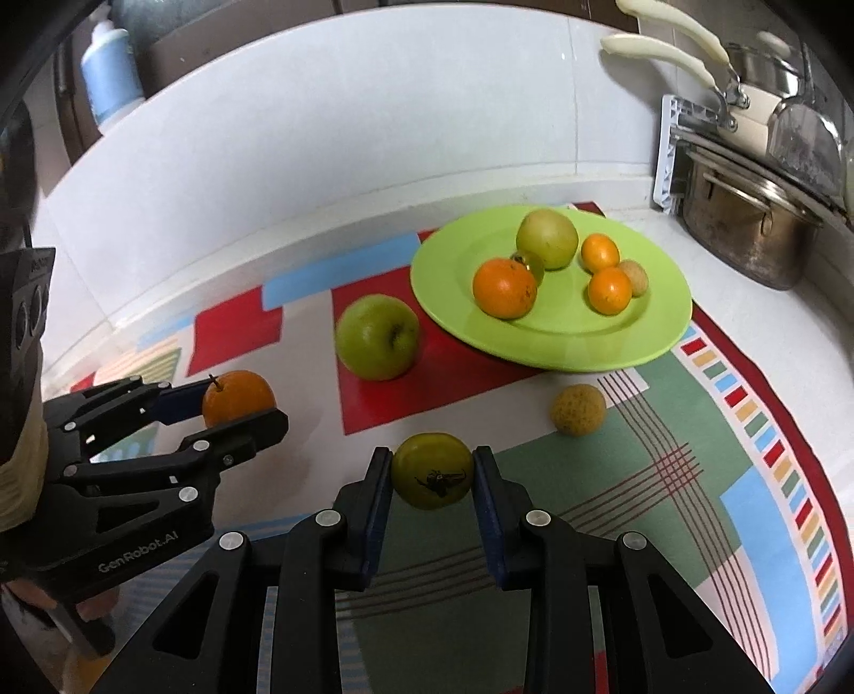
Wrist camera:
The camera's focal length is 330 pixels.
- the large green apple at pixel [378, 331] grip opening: 1.9 inches.
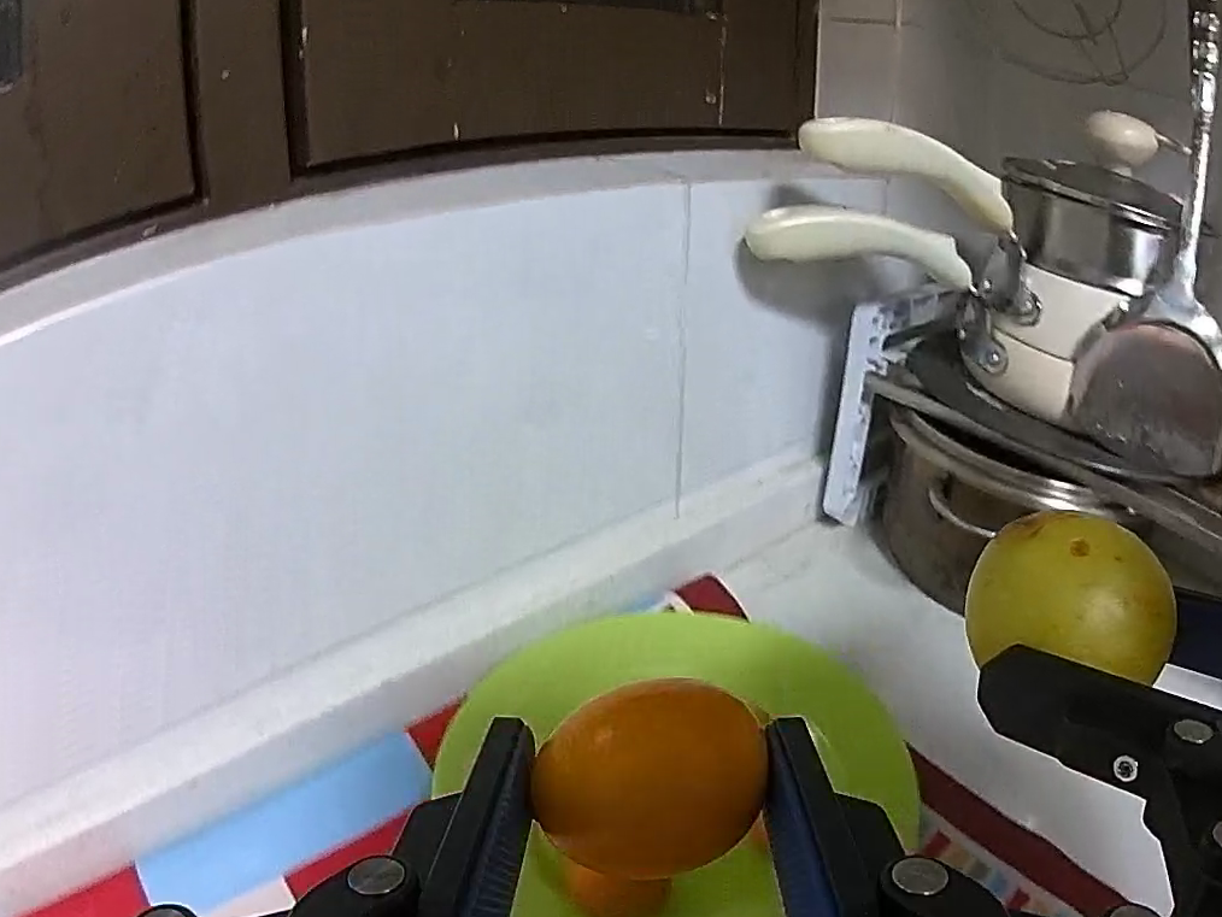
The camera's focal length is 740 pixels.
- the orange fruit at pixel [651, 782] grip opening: 1.4 inches.
